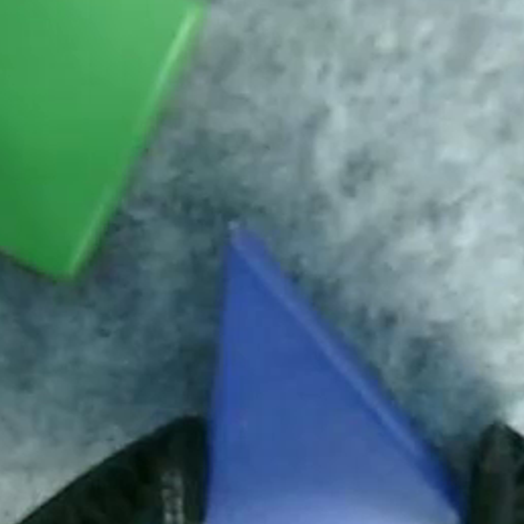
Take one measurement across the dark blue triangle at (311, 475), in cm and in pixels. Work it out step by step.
True size ≈ 3.1 cm
Opposite edges: (207, 464), (461, 491)
Size in the image = √((461 − 207)² + (491 − 464)²) = 255 px
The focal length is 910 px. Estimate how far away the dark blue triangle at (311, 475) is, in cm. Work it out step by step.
Depth = focal length × true size ÷ size in the image = 910 × 3.1 ÷ 255 = 11.1 cm
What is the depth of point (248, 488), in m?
0.11
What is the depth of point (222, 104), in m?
0.11
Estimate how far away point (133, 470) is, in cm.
10.6
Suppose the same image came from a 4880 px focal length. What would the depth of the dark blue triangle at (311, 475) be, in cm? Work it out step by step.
Depth = focal length × true size ÷ size in the image = 4880 × 3.1 ÷ 255 = 59.3 cm
